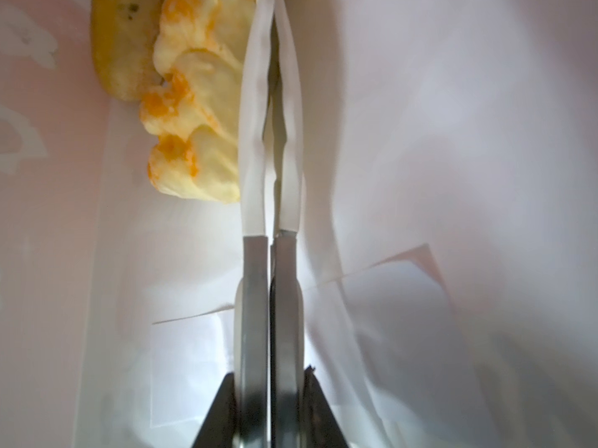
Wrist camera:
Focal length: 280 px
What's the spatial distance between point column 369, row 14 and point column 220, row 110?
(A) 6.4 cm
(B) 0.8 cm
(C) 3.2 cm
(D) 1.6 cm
A
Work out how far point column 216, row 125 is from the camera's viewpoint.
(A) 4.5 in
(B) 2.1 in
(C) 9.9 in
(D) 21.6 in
A
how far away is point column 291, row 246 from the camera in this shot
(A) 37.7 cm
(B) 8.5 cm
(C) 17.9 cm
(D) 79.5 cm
B
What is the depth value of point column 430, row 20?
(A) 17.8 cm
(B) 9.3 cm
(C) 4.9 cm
B
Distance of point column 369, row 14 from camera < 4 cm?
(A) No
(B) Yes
A
